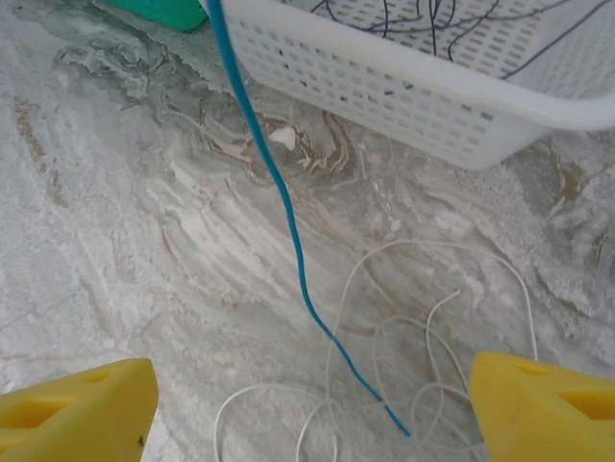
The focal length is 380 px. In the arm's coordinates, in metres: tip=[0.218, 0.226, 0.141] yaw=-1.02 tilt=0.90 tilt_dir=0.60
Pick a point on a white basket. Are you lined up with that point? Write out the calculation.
White basket: pixel (468, 117)
Spot straight below the gripper: (327, 395)
Error right in the picture ≈ 0.079 m
Error up in the picture ≈ 0.125 m
Picture right, in the arm's axes = (cos(yaw), sin(yaw)) = (cos(-1.02), sin(-1.02)) = (0.523, -0.852)
Picture up, in the arm's axes = (-sin(yaw), cos(yaw)) = (0.852, 0.523)
Move = error right × picture right + error up × picture up = 0.079 × (0.523, -0.852) + 0.125 × (0.852, 0.523) = (0.148, -0.002) m
Goal = tip + move = (0.218, 0.226) + (0.148, -0.002) = (0.366, 0.224) m
Length of the move = √(0.148² + (-0.002)²) = 0.148 m
Lined up (within 0.02 m)? 0.148 ≥ 0.02, so no
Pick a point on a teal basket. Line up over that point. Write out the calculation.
Teal basket: pixel (180, 14)
Spot straight below the gripper: (327, 395)
Error right in the picture ≈ -0.110 m
Error up in the picture ≈ 0.288 m
Picture right, in the arm's axes = (cos(yaw), sin(yaw)) = (cos(-1.02), sin(-1.02)) = (0.523, -0.852)
Picture up, in the arm's axes = (-sin(yaw), cos(yaw)) = (0.852, 0.523)
Move = error right × picture right + error up × picture up = -0.110 × (0.523, -0.852) + 0.288 × (0.852, 0.523) = (0.188, 0.244) m
Goal = tip + move = (0.218, 0.226) + (0.188, 0.244) = (0.406, 0.470) m
Length of the move = √(0.188² + 0.244²) = 0.308 m
Already lined up (within 0.02 m)? 0.308 ≥ 0.02, so no
